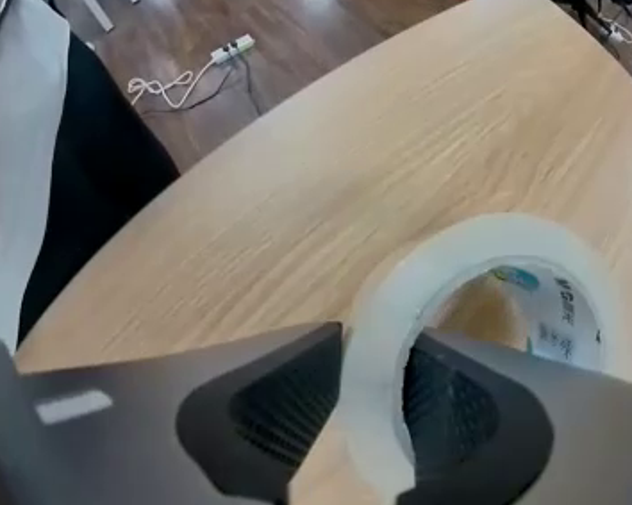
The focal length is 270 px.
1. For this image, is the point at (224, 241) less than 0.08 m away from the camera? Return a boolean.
false
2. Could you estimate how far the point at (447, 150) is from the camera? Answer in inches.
Approximately 5.5 in.
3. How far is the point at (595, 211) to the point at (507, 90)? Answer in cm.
I'd say 10.9 cm.
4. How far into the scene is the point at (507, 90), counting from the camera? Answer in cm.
It's about 13.6 cm away.
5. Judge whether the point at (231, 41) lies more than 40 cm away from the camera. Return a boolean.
true
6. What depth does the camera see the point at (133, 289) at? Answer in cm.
It's roughly 15.9 cm from the lens.
